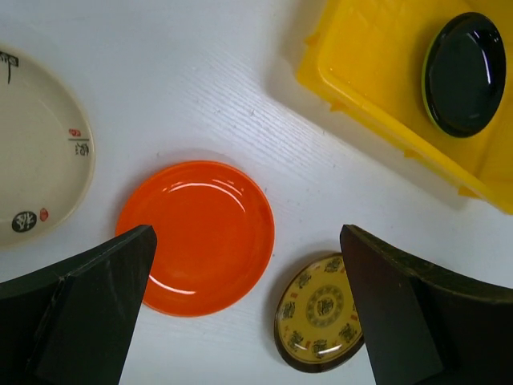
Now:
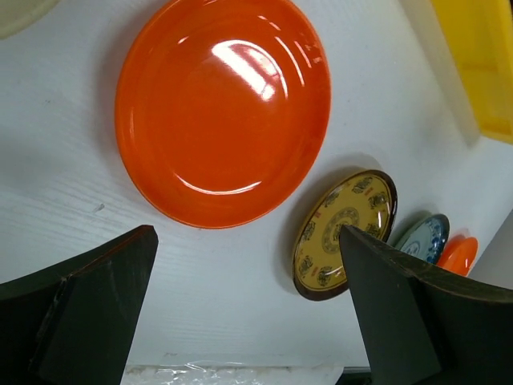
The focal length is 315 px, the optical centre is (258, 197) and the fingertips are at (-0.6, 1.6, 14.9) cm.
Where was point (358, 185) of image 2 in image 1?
[330, 266]
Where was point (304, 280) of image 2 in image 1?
[296, 353]
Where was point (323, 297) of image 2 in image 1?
[321, 370]
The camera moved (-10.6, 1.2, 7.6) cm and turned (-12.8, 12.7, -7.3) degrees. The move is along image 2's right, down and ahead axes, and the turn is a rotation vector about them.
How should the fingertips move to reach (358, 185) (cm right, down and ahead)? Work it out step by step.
Same point in image 1: (330, 266)
Lens distortion: small
Without the rotation = (330, 266) rotated by (12.8, -12.7, 7.3) degrees = (254, 198)
Parallax in x = 254 − 358 = -104 px
Pixels from centre = 254 − 258 = -4 px
Depth = (focal length × move right − pixels from centre × move ahead) / parallax = (315 × (-10.6) − (-4) × 7.6) / (-104) = (-3339 − (-30.4)) / (-104) = -3308.6 / (-104) = 31.8 cm
Right of the camera = (x − centre x) × depth / focal length = (358 − 258) × 31.8 / 315 = 10.1 cm
Down from the camera = (y − centre y) × depth / focal length = (185 − 197) × 31.8 / 315 = -1.2 cm
Offset = (right, down, depth) − fingertips = (10.1, -1.2, 31.8) − (-0.6, 1.6, 14.9) = (10.7, -2.8, 16.9) cm
Between the fingers? no
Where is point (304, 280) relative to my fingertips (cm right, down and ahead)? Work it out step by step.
Same point in image 1: (296, 353)
Lens distortion: small
Without the rotation = (296, 353) rotated by (12.8, -12.7, 7.3) degrees = (211, 272)
Parallax in x = 211 − 304 = -93 px
Pixels from centre = 211 − 258 = -47 px
Depth = (focal length × move right − pixels from centre × move ahead) / parallax = (315 × (-10.6) − (-47) × 7.6) / (-93) = (-3339 − (-357.2)) / (-93) = -2981.8 / (-93) = 32.1 cm
Right of the camera = (x − centre x) × depth / focal length = (304 − 258) × 32.1 / 315 = 4.7 cm
Down from the camera = (y − centre y) × depth / focal length = (280 − 197) × 32.1 / 315 = 8.5 cm
Offset = (right, down, depth) − fingertips = (4.7, 8.5, 32.1) − (-0.6, 1.6, 14.9) = (5.3, 6.9, 17.2) cm
Between the fingers? no
